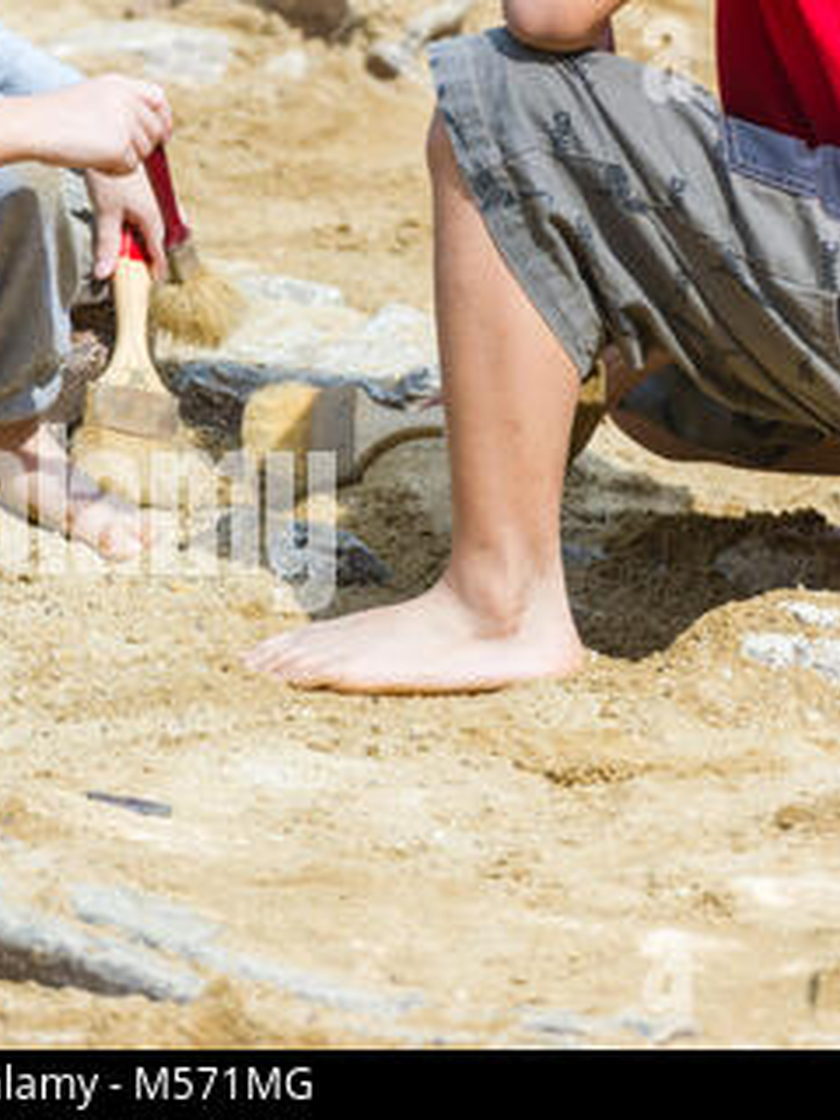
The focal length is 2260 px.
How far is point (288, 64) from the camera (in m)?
6.652
